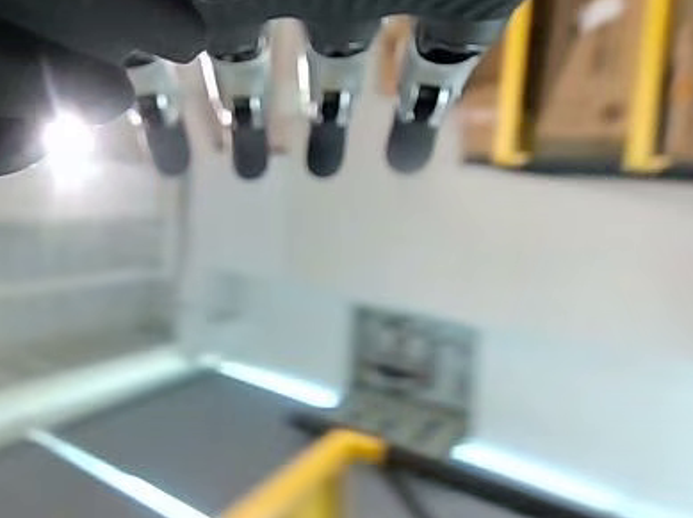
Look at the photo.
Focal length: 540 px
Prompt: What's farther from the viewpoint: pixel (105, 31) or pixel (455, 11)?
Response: Pixel (455, 11) is farther.

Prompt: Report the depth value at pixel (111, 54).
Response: 6.2 cm, roughly.

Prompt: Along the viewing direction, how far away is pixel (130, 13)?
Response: Its depth is about 5.8 cm.

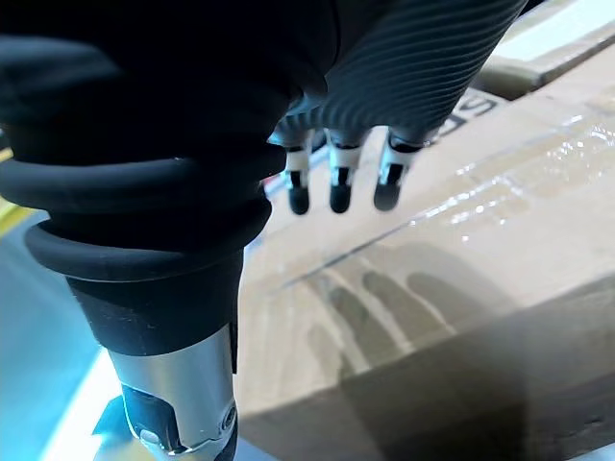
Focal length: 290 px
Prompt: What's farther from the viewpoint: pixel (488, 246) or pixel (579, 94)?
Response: Pixel (579, 94) is farther.

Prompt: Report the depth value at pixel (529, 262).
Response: 13.2 cm, roughly.

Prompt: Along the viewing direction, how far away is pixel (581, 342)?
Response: Its depth is about 12.5 cm.

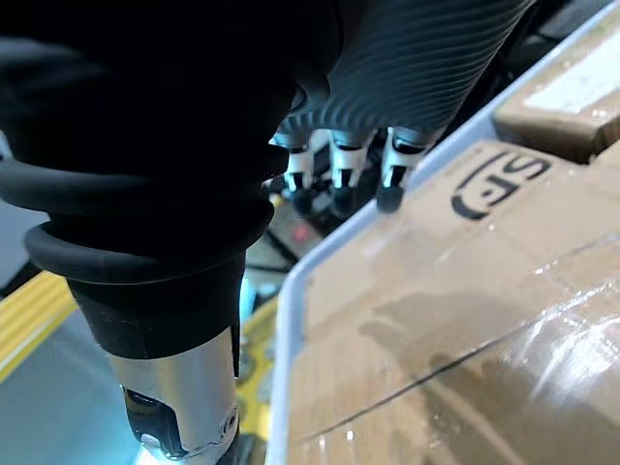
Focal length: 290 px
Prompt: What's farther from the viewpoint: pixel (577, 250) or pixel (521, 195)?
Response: Pixel (521, 195) is farther.

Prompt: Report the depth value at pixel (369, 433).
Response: 17.9 cm, roughly.

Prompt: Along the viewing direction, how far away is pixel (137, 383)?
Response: Its depth is about 6.7 cm.

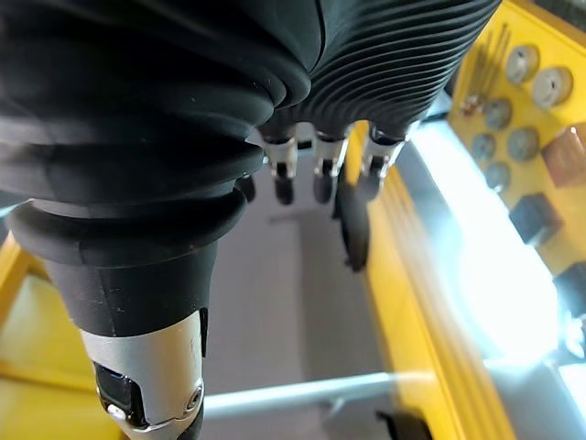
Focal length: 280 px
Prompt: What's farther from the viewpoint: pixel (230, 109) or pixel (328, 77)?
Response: Pixel (328, 77) is farther.

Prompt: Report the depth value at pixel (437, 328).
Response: 38.6 cm, roughly.

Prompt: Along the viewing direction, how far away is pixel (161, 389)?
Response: Its depth is about 8.2 cm.

